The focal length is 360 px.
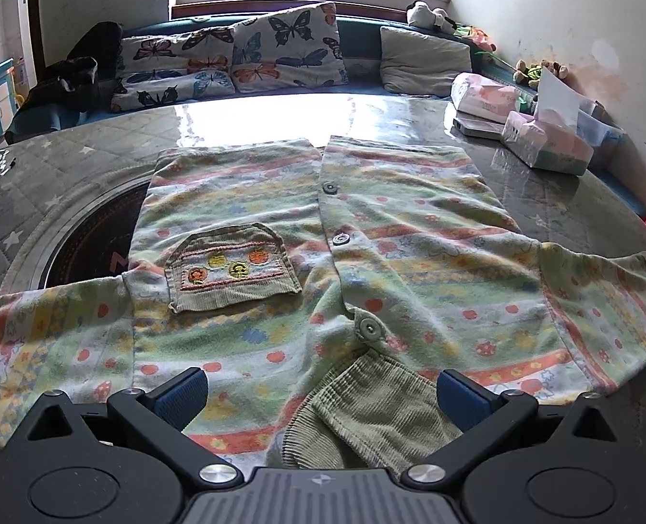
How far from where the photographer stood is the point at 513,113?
43.3 cm

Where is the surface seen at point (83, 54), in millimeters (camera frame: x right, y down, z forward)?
(-1174, -1053, 1244)

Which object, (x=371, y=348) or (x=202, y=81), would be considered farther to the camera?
(x=202, y=81)

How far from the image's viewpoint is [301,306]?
8.49 inches

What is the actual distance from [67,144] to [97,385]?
0.406 meters

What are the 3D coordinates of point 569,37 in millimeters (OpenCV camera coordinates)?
(1409, -1328, 1376)

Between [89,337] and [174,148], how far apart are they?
0.234 metres

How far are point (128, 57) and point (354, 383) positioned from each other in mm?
1898

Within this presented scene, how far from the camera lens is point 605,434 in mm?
60

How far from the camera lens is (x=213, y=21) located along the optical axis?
1.496 m

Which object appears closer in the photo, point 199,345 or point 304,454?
point 304,454

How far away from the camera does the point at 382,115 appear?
0.481 meters

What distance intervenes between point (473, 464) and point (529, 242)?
0.807 ft

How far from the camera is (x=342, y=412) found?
15.1cm

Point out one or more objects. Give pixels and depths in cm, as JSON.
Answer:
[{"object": "small pocket", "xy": [230, 274], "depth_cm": 23.1}, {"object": "ribbed green collar", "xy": [369, 418], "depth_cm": 15.5}]

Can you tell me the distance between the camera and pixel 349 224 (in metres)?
0.271

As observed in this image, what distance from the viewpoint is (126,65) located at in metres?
1.383

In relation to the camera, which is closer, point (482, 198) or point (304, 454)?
point (304, 454)
